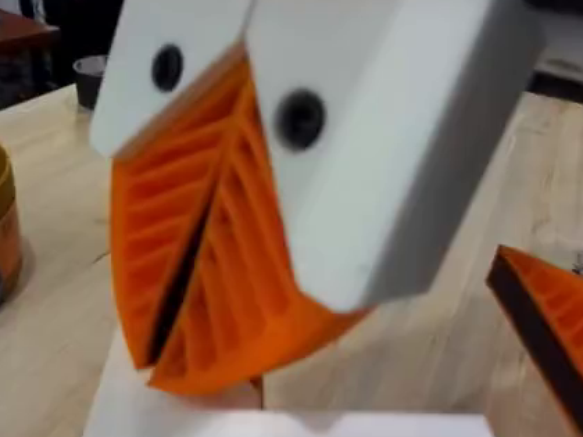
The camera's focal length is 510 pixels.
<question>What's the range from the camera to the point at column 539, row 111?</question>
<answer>approx. 82.5 cm</answer>
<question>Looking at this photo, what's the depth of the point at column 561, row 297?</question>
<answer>approx. 15.6 cm</answer>
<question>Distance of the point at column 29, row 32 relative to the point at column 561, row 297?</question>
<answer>approx. 142.9 cm</answer>
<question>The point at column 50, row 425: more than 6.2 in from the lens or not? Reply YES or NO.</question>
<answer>YES</answer>
